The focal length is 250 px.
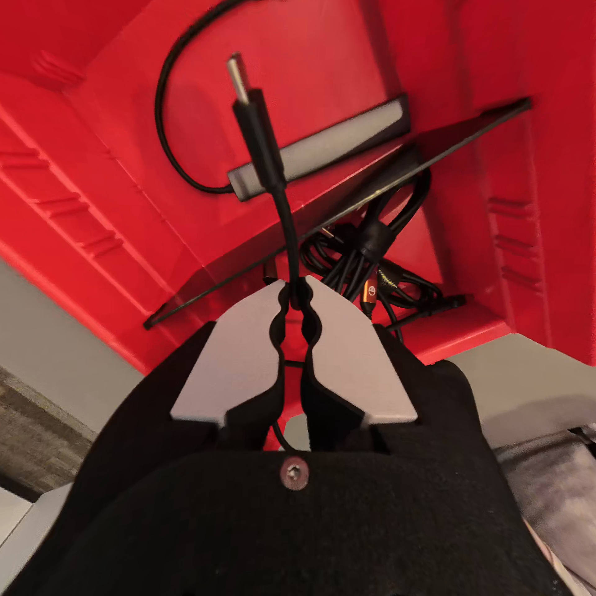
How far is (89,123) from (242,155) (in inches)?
3.85

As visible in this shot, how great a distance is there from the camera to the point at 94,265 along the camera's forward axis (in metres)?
0.13

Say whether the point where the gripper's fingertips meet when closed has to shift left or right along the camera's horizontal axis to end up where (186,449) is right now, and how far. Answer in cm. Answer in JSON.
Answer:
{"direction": "left", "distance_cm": 2.4}

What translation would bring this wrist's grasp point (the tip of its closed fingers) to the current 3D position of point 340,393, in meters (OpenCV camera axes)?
(0.013, 0.035, -0.075)

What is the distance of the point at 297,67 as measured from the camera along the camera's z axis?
149 millimetres

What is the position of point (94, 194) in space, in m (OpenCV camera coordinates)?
(-0.117, -0.059, 0.143)

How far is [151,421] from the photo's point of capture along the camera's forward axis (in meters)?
0.06

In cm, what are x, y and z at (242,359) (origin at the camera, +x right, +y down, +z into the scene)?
(-1.8, 2.0, 7.9)

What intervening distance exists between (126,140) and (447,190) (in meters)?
0.22

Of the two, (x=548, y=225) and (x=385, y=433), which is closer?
(x=385, y=433)

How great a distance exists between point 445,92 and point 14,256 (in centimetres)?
20.9

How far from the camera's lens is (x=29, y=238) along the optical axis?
0.11m

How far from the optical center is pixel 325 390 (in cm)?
6.9

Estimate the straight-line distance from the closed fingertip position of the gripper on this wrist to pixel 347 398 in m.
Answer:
0.09

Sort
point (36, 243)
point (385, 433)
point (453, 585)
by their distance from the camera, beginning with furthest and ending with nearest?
point (36, 243) → point (385, 433) → point (453, 585)

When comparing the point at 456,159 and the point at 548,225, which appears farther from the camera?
the point at 456,159

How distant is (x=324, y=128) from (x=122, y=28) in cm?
12.4

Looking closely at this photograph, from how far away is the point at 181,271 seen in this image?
182 mm

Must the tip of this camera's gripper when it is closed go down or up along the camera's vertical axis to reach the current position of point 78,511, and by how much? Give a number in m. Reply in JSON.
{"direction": "down", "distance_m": 0.049}

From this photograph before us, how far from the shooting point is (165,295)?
16.1 cm

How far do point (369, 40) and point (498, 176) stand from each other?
108mm

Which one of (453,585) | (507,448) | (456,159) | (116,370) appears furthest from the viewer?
(507,448)

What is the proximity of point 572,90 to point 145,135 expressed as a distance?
21.2cm

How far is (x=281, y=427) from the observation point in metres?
0.23

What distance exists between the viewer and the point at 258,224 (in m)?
0.19

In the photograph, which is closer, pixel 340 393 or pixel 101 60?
pixel 340 393

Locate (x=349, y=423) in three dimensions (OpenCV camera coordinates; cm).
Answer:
(1.4, 3.3, 6.5)
